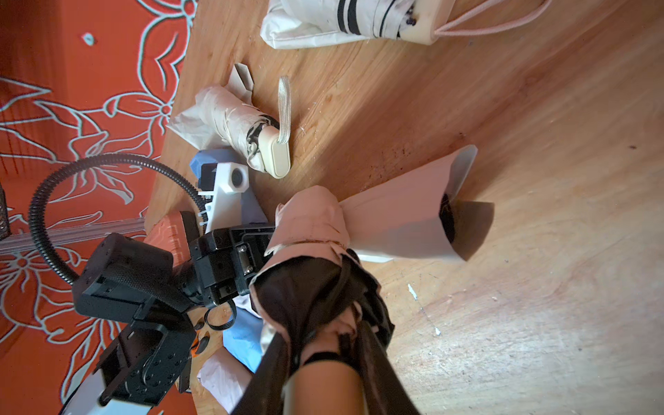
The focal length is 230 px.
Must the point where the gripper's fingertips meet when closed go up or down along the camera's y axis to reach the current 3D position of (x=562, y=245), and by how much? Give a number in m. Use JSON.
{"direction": "up", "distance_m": 0.026}

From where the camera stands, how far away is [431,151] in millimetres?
182

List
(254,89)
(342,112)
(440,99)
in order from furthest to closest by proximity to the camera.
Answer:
(254,89) > (342,112) > (440,99)

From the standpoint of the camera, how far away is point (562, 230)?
13.9 cm

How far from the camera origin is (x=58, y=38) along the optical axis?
383 millimetres

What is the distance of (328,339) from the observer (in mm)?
76

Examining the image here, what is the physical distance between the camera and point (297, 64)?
0.267 meters

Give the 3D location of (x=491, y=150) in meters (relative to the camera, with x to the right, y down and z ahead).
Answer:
(0.113, -0.033, 0.157)

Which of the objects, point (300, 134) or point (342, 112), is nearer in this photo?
point (342, 112)

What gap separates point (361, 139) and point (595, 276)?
17.7 cm

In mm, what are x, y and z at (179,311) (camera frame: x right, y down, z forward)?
(-163, 114, 261)

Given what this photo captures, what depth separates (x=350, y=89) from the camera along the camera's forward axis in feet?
0.734

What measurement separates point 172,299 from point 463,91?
12.85 inches

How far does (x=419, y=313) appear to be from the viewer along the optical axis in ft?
0.663

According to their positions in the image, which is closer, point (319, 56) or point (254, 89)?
point (319, 56)

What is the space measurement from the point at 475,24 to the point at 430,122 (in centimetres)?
6.2

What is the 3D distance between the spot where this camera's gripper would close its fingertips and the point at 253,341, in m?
0.256

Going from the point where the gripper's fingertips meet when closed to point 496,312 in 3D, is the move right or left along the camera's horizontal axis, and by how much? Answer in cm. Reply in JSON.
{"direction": "right", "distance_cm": 12.1}

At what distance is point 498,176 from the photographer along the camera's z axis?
0.513 ft

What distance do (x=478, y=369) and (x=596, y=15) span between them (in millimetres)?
219

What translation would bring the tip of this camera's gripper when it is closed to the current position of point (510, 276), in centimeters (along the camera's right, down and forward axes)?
(12.6, -0.4, 6.3)

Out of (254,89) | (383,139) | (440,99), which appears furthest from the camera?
(254,89)

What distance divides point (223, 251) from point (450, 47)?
26.0cm

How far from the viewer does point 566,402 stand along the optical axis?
146mm

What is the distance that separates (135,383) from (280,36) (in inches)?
14.54

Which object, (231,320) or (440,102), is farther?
(231,320)

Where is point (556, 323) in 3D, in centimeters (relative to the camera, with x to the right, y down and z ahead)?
(14.5, 7.1, 14.5)
